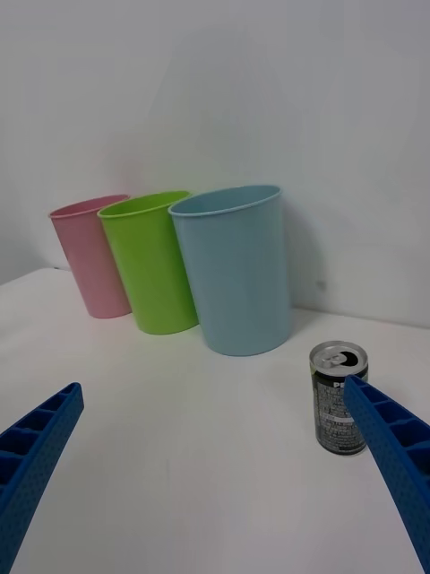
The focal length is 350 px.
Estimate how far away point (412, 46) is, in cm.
39.5
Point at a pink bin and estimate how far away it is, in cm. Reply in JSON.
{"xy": [82, 238], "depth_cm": 65.4}
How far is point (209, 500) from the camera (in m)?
0.334
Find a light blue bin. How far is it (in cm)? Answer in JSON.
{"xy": [235, 257], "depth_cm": 47.0}
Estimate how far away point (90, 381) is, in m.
0.546
